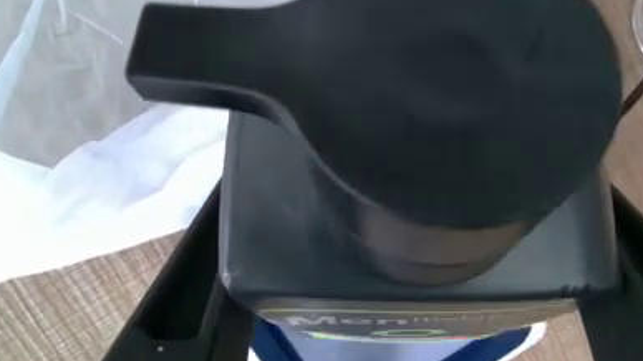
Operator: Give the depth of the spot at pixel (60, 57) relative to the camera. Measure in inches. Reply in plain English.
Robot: The distance from the camera to the spot at pixel (60, 57) comes out to 8.7 inches.
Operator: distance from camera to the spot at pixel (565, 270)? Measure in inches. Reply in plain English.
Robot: Seen from the camera, the spot at pixel (565, 270) lies at a depth of 3.1 inches.
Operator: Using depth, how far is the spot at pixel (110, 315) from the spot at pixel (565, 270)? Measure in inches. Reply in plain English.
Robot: distance from the spot at pixel (110, 315) to the spot at pixel (565, 270) is roughly 7.9 inches
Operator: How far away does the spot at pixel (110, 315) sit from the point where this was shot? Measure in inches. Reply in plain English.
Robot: From where the picture was taken, the spot at pixel (110, 315) is about 9.1 inches away.
